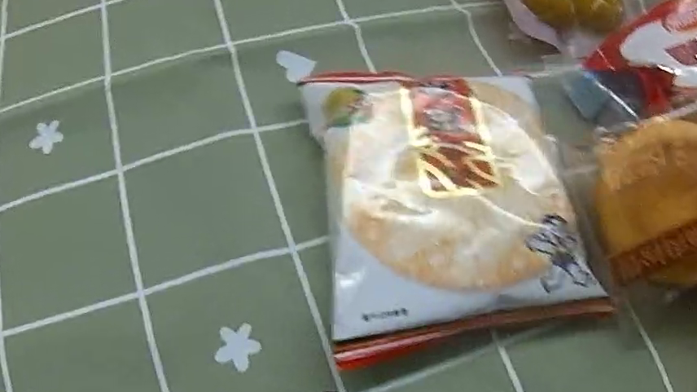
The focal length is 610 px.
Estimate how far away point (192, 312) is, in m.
0.173
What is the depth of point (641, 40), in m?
0.218
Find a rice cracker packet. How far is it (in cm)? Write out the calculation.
Location: (452, 215)
Edge pixels: (331, 223), (558, 174)
Size in the image = √((558 - 331)² + (223 - 174)²) = 232 px
Actual size ≈ 7.4 cm
Depth = focal length · actual size / size in the image = 610 · 7.4 / 232 = 19.5 cm
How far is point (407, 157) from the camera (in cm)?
18.7
